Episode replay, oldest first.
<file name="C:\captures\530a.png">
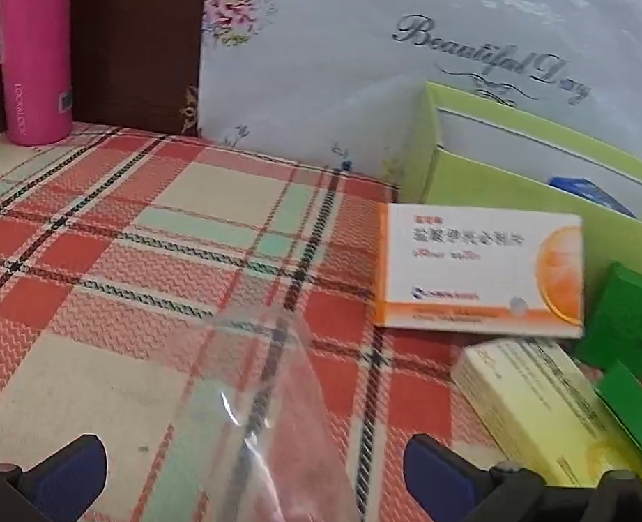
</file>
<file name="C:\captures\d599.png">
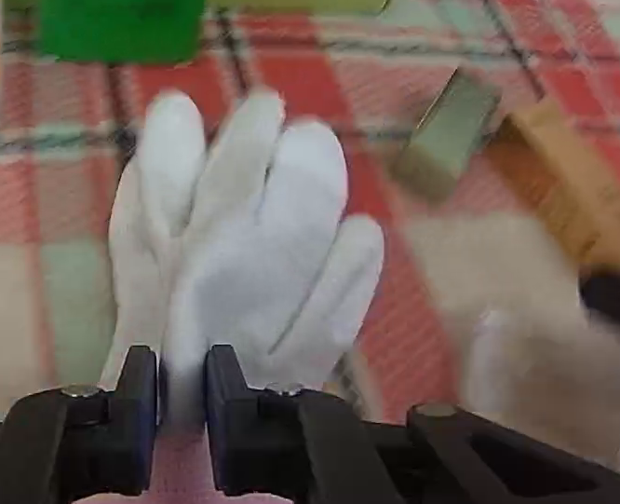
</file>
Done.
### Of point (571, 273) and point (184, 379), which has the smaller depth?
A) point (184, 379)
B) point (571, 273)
A) point (184, 379)

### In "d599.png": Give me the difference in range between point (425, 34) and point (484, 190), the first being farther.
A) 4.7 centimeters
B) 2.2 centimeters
A) 4.7 centimeters

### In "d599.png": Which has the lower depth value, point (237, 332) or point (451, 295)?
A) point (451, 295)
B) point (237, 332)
B) point (237, 332)

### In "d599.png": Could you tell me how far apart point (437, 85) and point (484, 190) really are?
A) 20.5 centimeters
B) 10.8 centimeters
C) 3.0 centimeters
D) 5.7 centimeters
D) 5.7 centimeters

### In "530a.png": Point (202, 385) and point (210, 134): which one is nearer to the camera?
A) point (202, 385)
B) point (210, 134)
A) point (202, 385)

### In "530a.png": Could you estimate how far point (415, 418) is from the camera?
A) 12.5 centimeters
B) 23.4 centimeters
B) 23.4 centimeters

